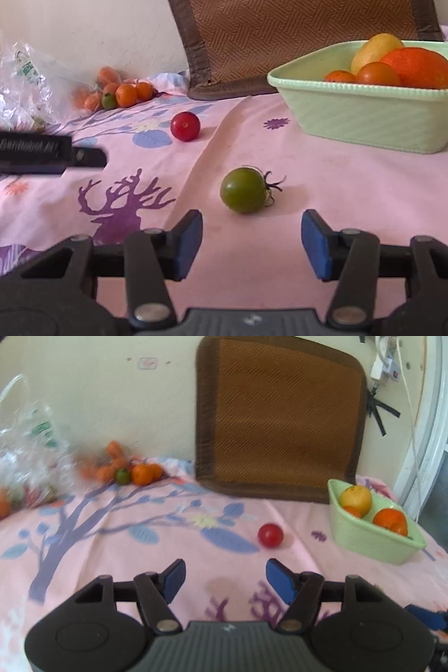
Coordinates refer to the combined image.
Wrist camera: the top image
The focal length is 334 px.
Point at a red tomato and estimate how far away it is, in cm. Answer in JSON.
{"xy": [185, 125], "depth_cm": 31.3}
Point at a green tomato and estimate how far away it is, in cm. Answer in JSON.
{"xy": [245, 190], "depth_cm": 19.6}
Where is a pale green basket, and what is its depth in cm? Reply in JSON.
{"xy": [374, 115], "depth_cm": 22.1}
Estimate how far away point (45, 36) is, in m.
0.571
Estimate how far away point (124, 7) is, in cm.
51.9
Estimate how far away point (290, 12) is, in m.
0.454
